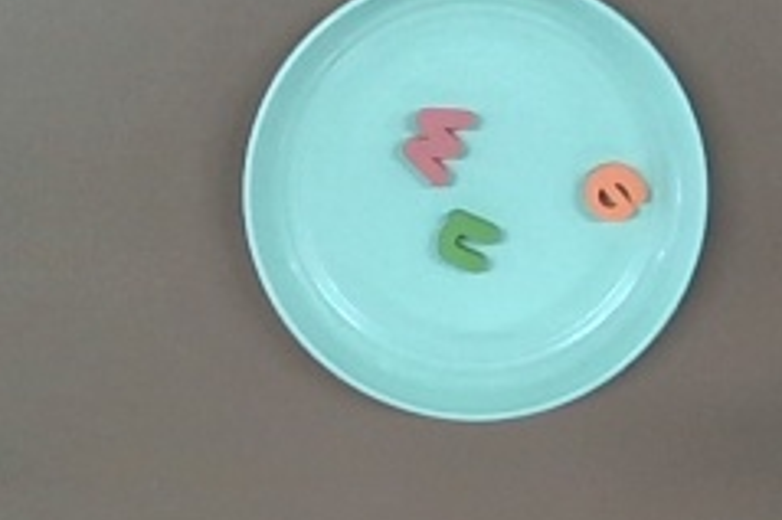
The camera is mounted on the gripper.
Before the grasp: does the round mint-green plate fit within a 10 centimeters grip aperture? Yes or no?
no

